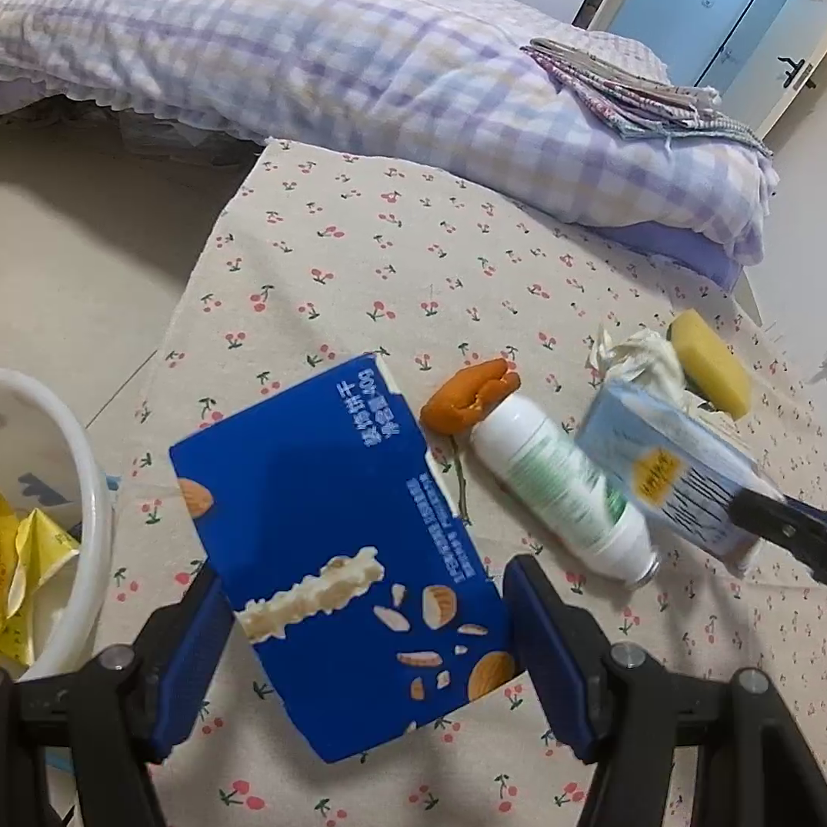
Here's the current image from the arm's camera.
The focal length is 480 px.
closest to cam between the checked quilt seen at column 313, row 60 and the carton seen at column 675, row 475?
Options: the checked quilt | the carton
the carton
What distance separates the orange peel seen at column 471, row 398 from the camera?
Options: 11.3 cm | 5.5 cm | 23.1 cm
23.1 cm
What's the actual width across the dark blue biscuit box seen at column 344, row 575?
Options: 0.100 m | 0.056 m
0.056 m
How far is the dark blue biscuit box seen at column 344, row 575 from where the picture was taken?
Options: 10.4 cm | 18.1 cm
10.4 cm
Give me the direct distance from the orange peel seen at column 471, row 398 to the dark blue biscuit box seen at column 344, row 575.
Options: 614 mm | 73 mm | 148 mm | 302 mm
148 mm
